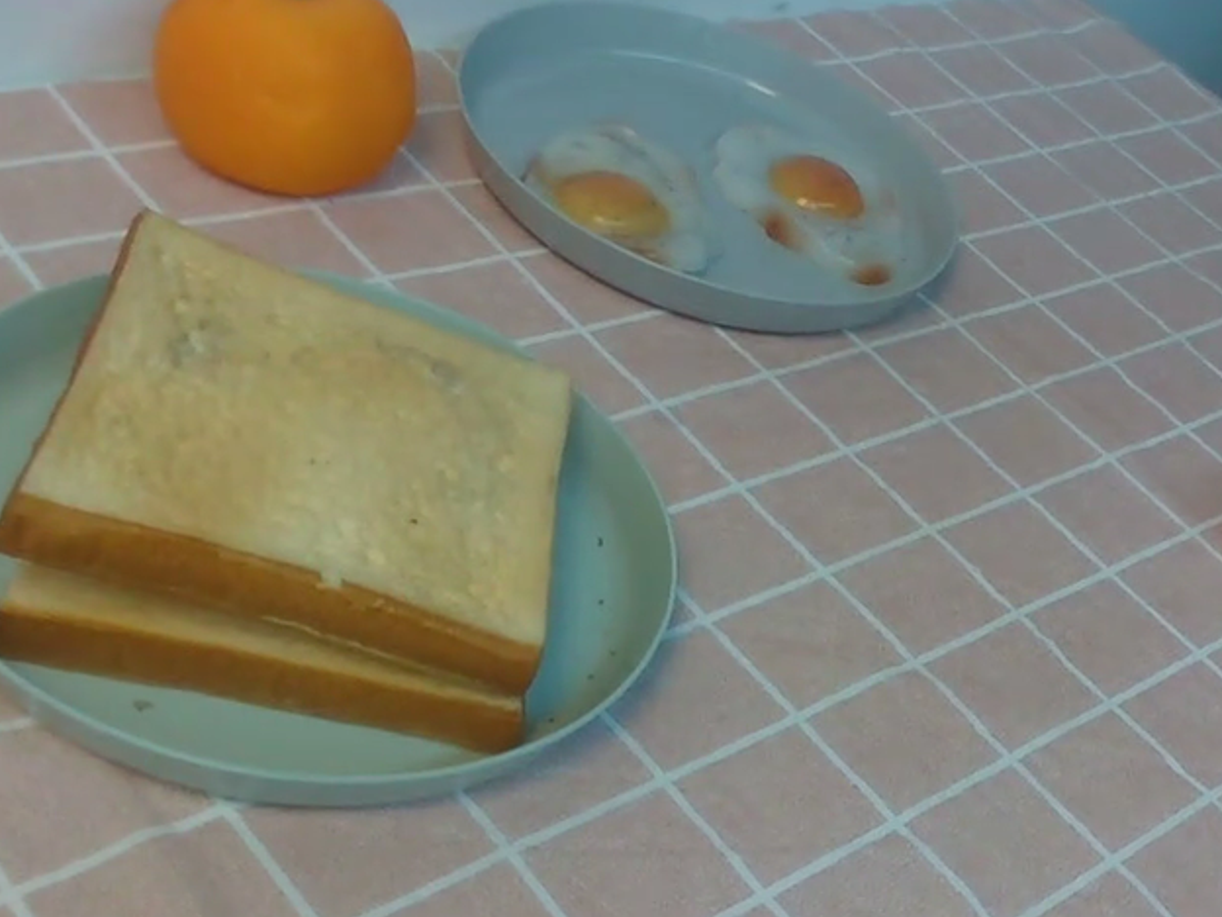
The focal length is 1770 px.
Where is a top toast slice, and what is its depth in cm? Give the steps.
Position in the image: (296, 459)
Edges: (71, 381), (553, 513)
Apparent span = √((553 - 71)² + (513 - 381)²) = 500 px
Physical span ≈ 12.5 cm
Distance from the camera = focal length × physical span / apparent span = 1770 × 12.5 / 500 = 44.2 cm
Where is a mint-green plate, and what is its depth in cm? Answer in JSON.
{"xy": [253, 753], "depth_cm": 43.5}
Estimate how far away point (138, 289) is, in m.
0.460
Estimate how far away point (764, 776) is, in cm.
50.9
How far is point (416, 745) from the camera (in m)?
0.455
